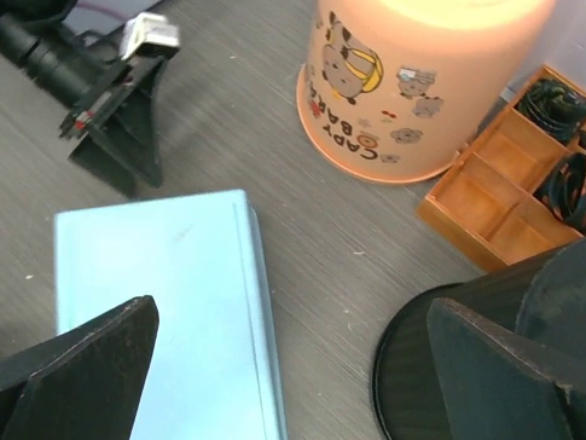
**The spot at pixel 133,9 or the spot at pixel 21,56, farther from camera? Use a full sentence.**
Of the spot at pixel 133,9 and the spot at pixel 21,56, the camera is farther from the spot at pixel 133,9.

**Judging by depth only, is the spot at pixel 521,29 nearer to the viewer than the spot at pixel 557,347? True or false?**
False.

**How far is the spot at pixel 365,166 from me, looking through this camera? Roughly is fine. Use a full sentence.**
Relative to the camera, the spot at pixel 365,166 sits at a depth of 57 centimetres.

